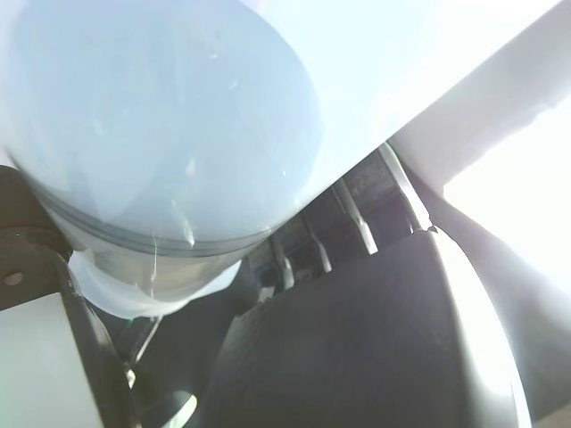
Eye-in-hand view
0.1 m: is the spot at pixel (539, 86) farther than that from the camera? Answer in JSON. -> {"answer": true}
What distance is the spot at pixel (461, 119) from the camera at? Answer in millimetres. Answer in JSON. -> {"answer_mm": 430}
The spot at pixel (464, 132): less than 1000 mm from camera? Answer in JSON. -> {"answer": true}
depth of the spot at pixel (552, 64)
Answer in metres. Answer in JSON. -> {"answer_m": 0.332}
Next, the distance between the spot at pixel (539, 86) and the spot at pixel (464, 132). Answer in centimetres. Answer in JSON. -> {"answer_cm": 10.5}
